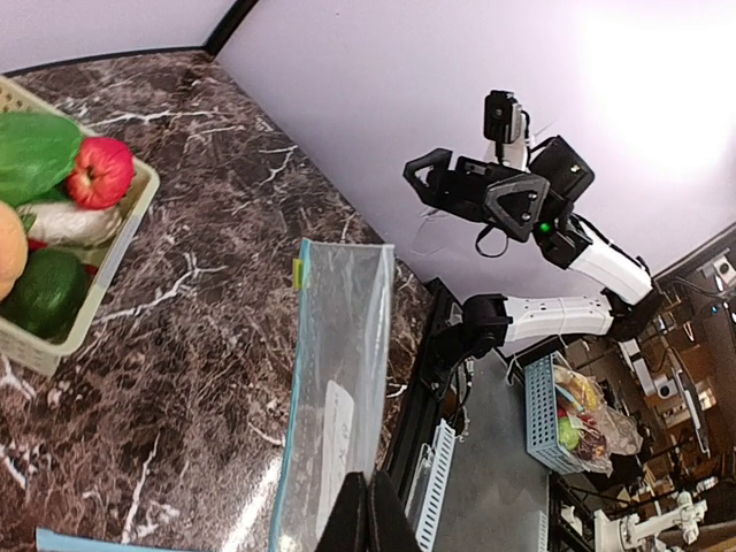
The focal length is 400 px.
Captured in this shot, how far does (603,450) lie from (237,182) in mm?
895

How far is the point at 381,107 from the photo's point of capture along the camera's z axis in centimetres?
71.6

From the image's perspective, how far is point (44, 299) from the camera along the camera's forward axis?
0.225 meters

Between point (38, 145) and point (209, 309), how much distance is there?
247 millimetres

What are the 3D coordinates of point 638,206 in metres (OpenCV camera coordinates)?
(0.554, -0.140, 0.635)

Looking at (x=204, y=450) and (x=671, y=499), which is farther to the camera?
(x=671, y=499)

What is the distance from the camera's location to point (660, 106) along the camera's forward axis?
1.752 feet

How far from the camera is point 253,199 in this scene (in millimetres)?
558

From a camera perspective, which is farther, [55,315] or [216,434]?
[216,434]

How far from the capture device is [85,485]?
22.7cm

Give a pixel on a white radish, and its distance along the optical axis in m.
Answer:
(69,221), 0.282 m

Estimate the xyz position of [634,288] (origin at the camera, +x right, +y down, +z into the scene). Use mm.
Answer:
(447, 17, 532)

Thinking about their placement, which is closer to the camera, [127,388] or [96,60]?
[127,388]

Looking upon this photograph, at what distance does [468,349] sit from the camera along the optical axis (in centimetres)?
61.7

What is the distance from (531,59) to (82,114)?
0.716m

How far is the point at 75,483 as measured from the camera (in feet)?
0.728

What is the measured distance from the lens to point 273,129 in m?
0.701

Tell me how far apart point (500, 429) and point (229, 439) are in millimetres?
578
